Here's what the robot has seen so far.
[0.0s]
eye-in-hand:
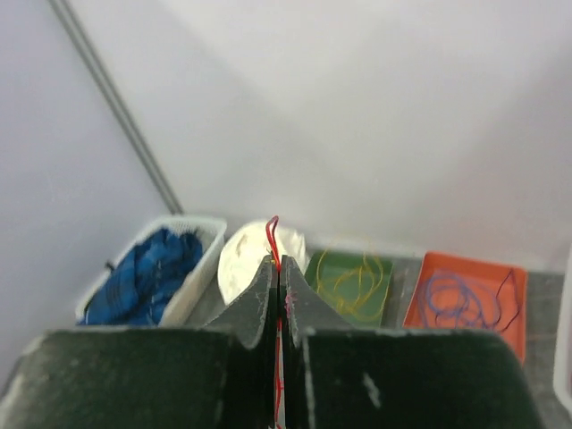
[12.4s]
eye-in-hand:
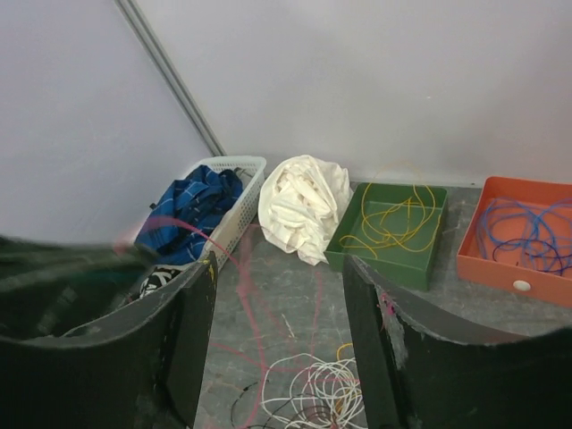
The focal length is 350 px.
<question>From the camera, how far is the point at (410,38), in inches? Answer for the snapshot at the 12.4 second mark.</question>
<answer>Approx. 23 in.</answer>
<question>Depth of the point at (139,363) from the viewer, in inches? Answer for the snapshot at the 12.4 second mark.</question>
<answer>Approx. 3 in.</answer>
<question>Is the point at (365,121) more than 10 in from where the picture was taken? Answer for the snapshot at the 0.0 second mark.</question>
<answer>Yes.</answer>
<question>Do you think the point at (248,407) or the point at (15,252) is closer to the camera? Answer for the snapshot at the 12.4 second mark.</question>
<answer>The point at (15,252).</answer>
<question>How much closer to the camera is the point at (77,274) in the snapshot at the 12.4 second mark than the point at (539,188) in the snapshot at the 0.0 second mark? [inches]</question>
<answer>18 in.</answer>
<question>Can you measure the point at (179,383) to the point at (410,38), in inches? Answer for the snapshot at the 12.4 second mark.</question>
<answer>Approx. 25 in.</answer>
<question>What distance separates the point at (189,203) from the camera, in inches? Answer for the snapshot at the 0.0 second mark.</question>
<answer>Approx. 41 in.</answer>
